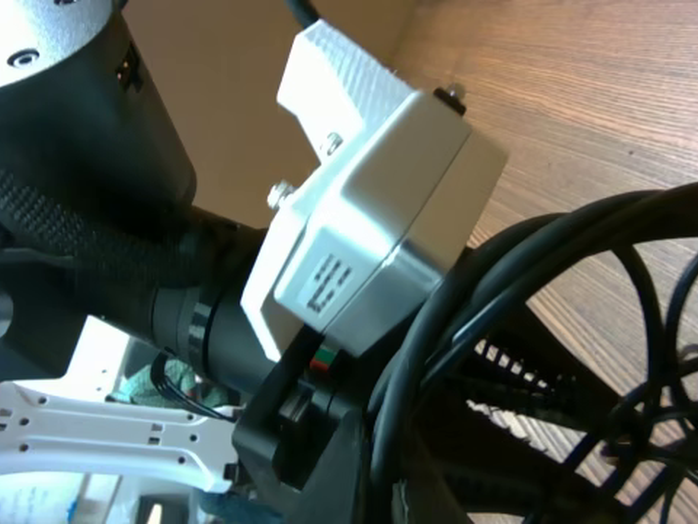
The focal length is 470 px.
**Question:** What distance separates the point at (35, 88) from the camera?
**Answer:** It's about 11.0 centimeters away.

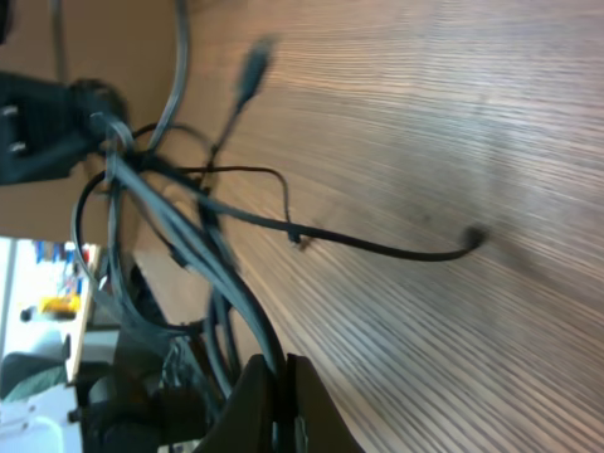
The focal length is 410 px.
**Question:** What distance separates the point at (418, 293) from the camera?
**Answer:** It's about 28.8 centimeters away.

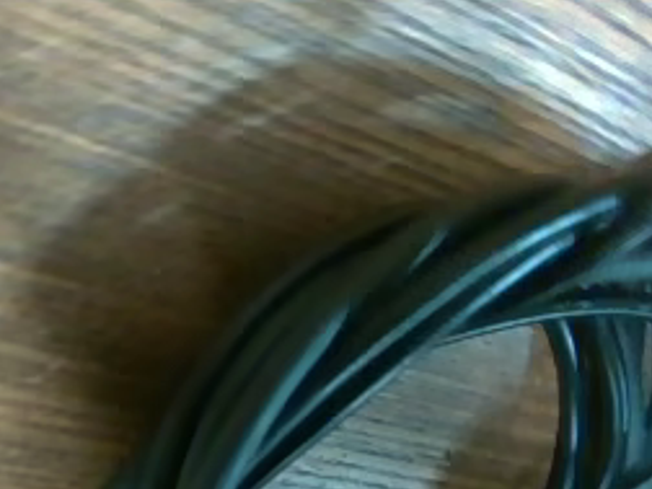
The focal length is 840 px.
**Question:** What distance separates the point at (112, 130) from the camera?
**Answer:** It's about 8.7 centimeters away.

